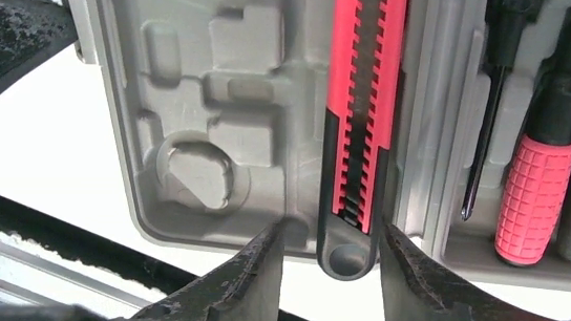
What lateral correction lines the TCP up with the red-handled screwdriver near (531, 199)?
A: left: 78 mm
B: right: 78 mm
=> B: right: 78 mm
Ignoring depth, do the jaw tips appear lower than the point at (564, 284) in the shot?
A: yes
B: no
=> B: no
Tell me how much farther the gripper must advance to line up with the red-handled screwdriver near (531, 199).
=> 13 mm
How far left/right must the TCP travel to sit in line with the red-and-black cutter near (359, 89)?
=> Right: 10 mm
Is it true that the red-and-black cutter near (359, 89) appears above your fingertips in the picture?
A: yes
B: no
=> A: yes
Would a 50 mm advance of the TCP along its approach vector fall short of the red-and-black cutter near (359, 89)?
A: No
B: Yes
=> A: No
